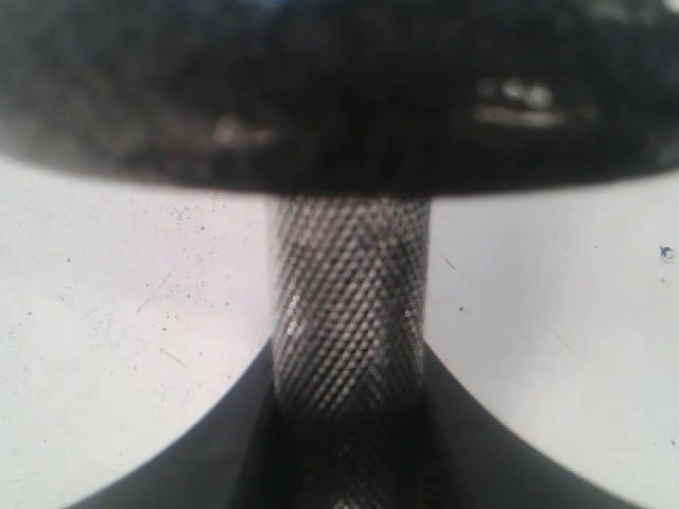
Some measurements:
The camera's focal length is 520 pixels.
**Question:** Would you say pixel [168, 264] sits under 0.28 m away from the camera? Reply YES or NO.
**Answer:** YES

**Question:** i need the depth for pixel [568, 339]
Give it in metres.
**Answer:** The estimated depth of pixel [568, 339] from the camera is 0.175 m.

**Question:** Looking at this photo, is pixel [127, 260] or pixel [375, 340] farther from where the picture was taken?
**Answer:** Depth comparison of pixel [127, 260] and pixel [375, 340]: the farther is pixel [127, 260].

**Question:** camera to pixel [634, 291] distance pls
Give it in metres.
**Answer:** From the viewpoint of this photo, pixel [634, 291] is 0.176 m away.

